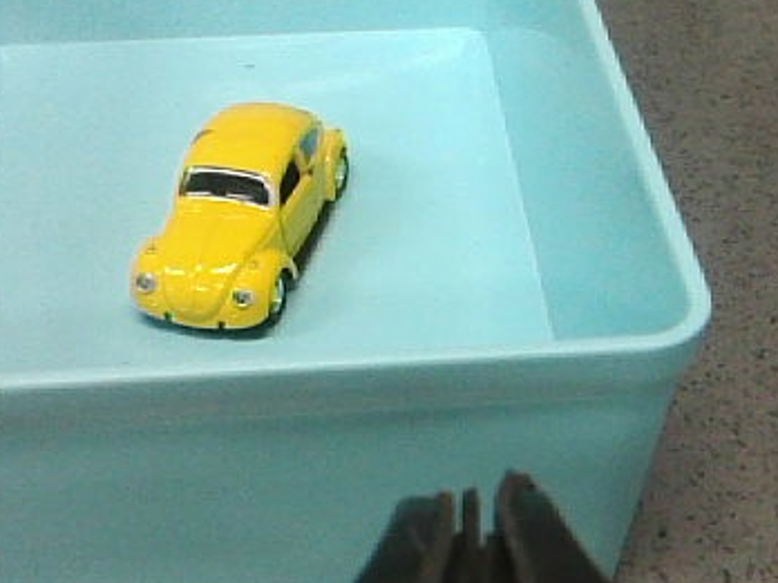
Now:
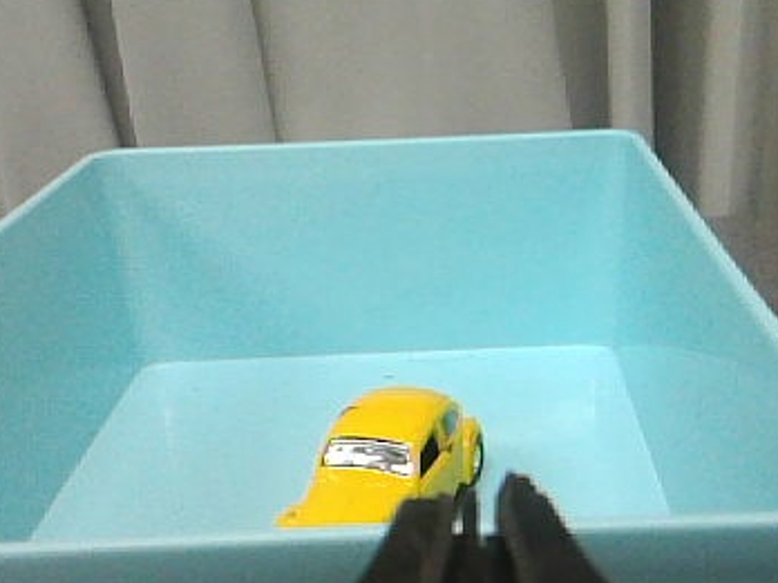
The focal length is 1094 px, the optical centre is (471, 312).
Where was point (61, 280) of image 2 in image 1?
out of view
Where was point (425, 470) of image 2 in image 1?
[286, 198]
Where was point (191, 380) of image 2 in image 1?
[37, 68]
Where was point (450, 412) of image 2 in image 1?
[310, 131]
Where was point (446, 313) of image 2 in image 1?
out of view
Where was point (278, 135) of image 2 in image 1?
out of view
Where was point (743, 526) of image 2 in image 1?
[563, 354]
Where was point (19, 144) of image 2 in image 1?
out of view
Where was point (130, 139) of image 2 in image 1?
out of view
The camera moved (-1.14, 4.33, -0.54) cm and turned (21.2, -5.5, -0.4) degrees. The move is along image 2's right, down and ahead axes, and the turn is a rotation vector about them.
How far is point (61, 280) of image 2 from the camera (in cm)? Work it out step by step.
Match in image 1: out of view, so can't triangulate
Estimated depth ≈ 41.7 cm
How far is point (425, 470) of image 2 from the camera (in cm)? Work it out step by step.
Match in image 1: (286, 198)
Lens distortion: small
Without the rotation = (286, 198) rotated by (-21.2, 5.5, 0.4) degrees = (389, 609)
Parallax in y = 609 - 470 = 139 px
Pixels from centre = 609 - 312 = 297 px
Depth = (focal length × move down - pixels from centre × move ahead) / parallax = (1094 × 4.33 - 297 × (-0.54)) / 139 = (4737.02 - (-160.38)) / 139 = 4897.4 / 139 = 35.2 cm
